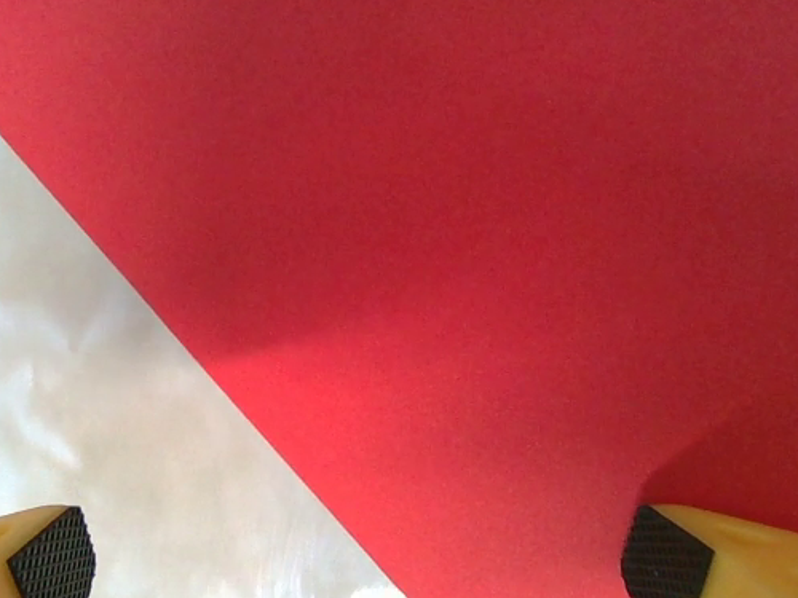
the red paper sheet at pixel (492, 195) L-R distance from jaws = Right by 1.8 centimeters.
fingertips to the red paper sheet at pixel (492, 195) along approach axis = 1.8 centimeters.
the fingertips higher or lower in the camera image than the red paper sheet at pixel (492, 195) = Lower.
